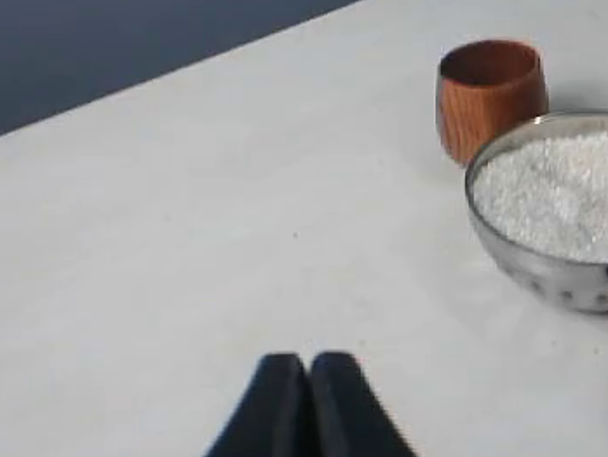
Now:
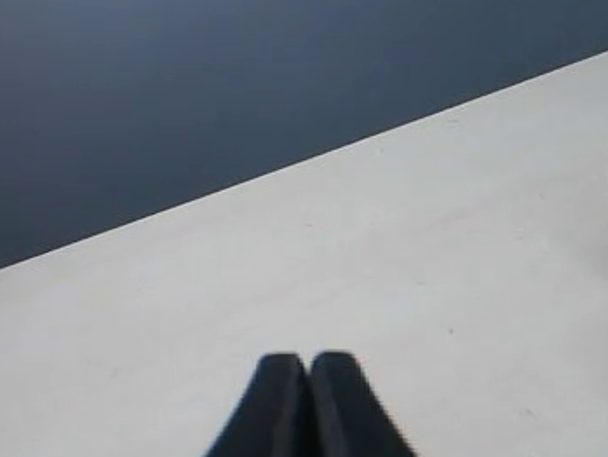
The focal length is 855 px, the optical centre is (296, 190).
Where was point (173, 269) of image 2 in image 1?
[24, 190]
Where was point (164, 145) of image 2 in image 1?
[10, 64]
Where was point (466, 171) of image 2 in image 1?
[310, 87]
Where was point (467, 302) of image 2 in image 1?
[309, 209]
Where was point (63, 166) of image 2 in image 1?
out of view
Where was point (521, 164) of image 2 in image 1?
[361, 79]
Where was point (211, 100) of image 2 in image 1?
[58, 17]
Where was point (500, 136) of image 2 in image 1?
[342, 53]
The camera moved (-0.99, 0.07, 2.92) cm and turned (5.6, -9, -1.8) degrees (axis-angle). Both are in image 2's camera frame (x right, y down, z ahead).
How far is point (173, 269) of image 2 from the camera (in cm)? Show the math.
Match in image 1: (24, 190)
Lens distortion: small
With the camera's turn undone = (24, 190) rotated by (-5.6, 9, 1.8) degrees = (164, 266)
Disparity in x = 164 − 173 = -9 px, too small to triangulate
Estimated depth ≈ 69.3 cm
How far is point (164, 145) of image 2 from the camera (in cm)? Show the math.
Match in image 1: (10, 64)
Lens distortion: small
With the camera's turn undone = (10, 64) rotated by (-5.6, 9, 1.8) degrees = (158, 145)
Disparity in x = 158 − 164 = -6 px, too small to triangulate
Estimated depth ≈ 105.8 cm
